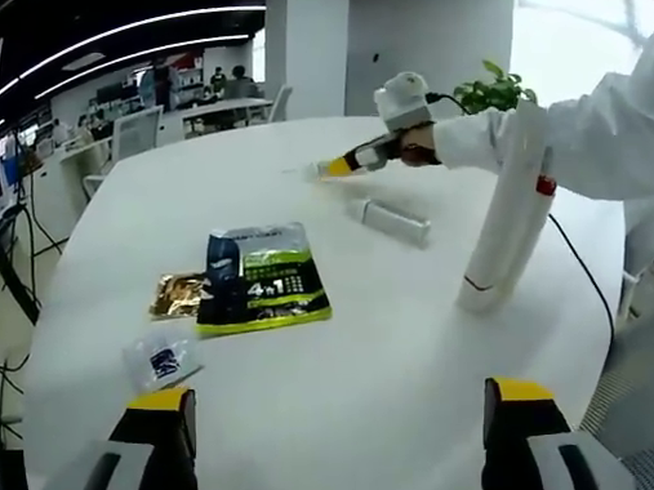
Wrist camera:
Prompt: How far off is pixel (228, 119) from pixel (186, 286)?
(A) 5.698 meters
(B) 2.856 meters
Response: B

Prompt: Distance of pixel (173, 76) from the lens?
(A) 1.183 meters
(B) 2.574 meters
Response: B

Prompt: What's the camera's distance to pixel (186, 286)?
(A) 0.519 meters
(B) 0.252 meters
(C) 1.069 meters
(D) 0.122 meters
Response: B

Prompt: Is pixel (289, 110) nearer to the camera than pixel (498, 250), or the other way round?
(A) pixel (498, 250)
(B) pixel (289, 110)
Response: A

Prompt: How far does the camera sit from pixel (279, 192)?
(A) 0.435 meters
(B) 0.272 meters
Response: A

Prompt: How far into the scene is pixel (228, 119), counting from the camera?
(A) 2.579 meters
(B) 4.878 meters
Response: A

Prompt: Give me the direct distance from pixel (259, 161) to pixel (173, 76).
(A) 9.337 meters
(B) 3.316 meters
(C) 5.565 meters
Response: B

